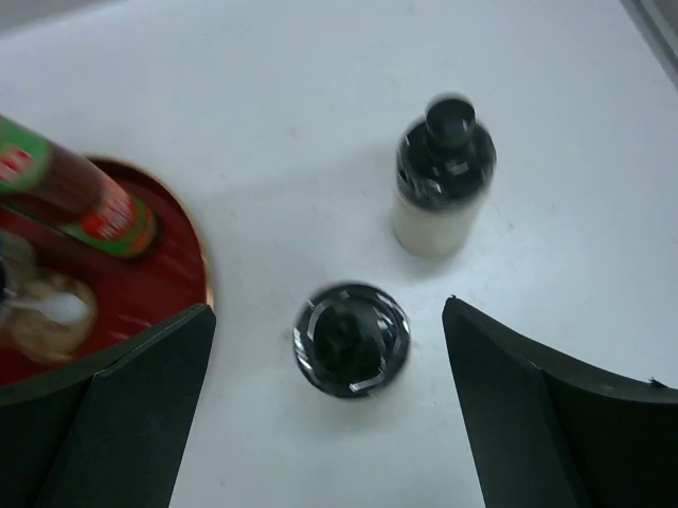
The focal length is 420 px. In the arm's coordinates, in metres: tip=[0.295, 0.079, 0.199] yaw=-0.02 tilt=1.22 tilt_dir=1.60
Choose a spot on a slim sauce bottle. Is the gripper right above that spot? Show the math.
Slim sauce bottle: pixel (50, 184)
Going straight down, the gripper lands at: (353, 343)
Offset right in the image: about -0.184 m
Offset up in the image: about 0.099 m
Image right, in the arm's axes = (cos(yaw), sin(yaw)) = (cos(-0.02), sin(-0.02)) = (1.000, -0.020)
Image up, in the arm's axes = (-sin(yaw), cos(yaw)) = (0.020, 1.000)
Move = offset right * image right + offset up * image up = -0.184 * (1.000, -0.020) + 0.099 * (0.020, 1.000) = (-0.182, 0.103) m
Target = tip + move = (0.295, 0.079) + (-0.182, 0.103) = (0.113, 0.182) m
Length of the move = sqrt((-0.182)^2 + 0.103^2) = 0.209 m
Lined up (within 0.02 m)? 0.209 >= 0.02, so no
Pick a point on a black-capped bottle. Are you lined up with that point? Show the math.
Black-capped bottle: pixel (446, 150)
Going straight down, the gripper lands at: (353, 343)
Offset right in the image: about 0.055 m
Offset up in the image: about 0.098 m
Image right, in the arm's axes = (cos(yaw), sin(yaw)) = (cos(-0.02), sin(-0.02)) = (1.000, -0.020)
Image up, in the arm's axes = (-sin(yaw), cos(yaw)) = (0.020, 1.000)
Move = offset right * image right + offset up * image up = 0.055 * (1.000, -0.020) + 0.098 * (0.020, 1.000) = (0.057, 0.097) m
Target = tip + move = (0.295, 0.079) + (0.057, 0.097) = (0.352, 0.176) m
Length of the move = sqrt(0.057^2 + 0.097^2) = 0.113 m
Lined up (within 0.02 m)? 0.113 >= 0.02, so no
